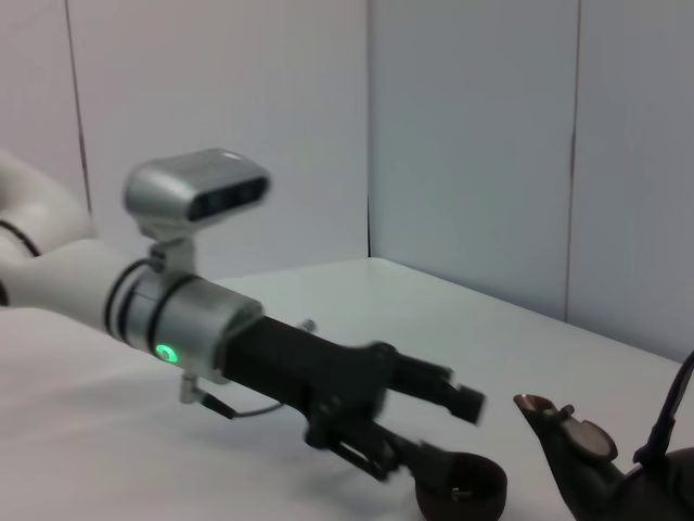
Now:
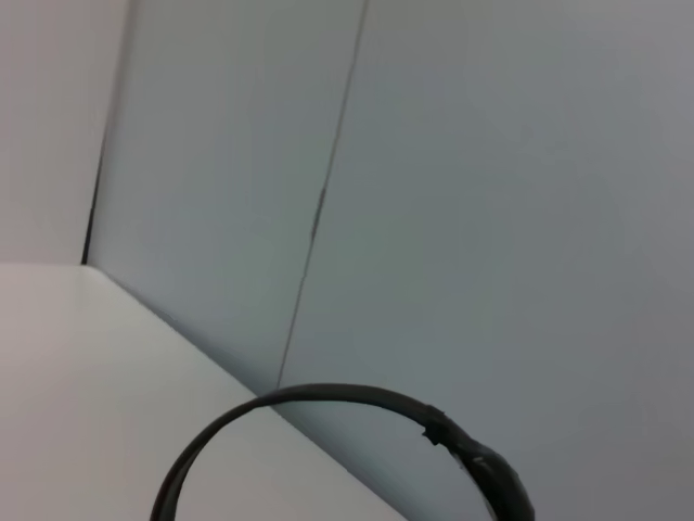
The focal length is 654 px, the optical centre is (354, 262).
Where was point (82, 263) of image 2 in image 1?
[369, 256]
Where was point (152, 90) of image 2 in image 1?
[398, 103]
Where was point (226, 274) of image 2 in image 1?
[496, 229]
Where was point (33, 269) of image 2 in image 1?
[338, 266]
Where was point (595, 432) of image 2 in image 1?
out of view
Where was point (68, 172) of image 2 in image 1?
[346, 186]
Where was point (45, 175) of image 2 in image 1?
[331, 192]
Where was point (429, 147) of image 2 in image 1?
[666, 70]
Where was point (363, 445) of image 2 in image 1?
[661, 334]
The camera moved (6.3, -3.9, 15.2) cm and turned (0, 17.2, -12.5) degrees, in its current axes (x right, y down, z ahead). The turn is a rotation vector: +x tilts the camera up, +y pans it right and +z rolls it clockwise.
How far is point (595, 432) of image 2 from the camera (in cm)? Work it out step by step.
In image 1: out of view, so can't triangulate
Depth by eye ≈ 39.0 cm
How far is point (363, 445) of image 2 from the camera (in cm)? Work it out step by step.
In image 1: (661, 334)
Lens distortion: small
Corrected for the turn = (661, 334) rotated by (0, -17.2, 12.5) degrees = (426, 367)
Disparity in y = 367 - 445 = -78 px
Pixels from centre = 367 - 262 = 105 px
Depth = (focal length * move down - pixels from centre * move ahead) / disparity = (654 * (-3.9) - 105 * 15.2) / (-78) = (-2550.6 - 1596) / (-78) = -4146.6 / (-78) = 53.2 cm
